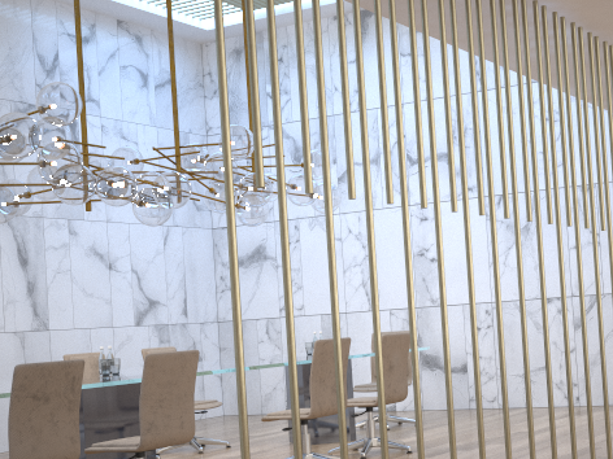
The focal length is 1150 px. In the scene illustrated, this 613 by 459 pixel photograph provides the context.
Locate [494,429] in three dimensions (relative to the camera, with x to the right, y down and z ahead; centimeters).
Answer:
(178, 191, 1079)

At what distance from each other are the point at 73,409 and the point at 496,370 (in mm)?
7698

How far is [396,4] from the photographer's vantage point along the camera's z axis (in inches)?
204

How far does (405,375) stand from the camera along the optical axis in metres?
9.68

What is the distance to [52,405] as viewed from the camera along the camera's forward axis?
631 centimetres

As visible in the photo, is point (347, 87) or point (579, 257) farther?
point (579, 257)

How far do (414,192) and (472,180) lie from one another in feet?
2.54

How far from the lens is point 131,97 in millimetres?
14571

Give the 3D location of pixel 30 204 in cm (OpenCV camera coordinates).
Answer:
(-197, -17, 857)

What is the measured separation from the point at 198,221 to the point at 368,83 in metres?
2.94

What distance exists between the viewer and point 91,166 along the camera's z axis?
28.7 feet

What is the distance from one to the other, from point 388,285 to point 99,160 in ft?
18.3

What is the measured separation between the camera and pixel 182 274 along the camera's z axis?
15024mm

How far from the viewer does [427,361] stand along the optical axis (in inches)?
543

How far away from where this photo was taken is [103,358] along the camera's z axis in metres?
8.67

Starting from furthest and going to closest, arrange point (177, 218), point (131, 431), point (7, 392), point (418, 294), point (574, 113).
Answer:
point (177, 218) → point (418, 294) → point (574, 113) → point (131, 431) → point (7, 392)

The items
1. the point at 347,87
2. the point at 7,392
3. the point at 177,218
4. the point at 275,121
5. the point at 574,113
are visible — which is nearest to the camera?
the point at 275,121

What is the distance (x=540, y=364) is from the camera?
13.0 meters

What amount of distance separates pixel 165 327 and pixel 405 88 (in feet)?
13.8

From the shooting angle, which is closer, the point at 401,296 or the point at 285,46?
the point at 401,296

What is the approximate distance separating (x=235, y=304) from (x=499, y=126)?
6.37ft

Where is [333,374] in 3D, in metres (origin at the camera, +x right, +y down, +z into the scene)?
(0.20, 1.09, 8.69)

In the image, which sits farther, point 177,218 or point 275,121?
point 177,218
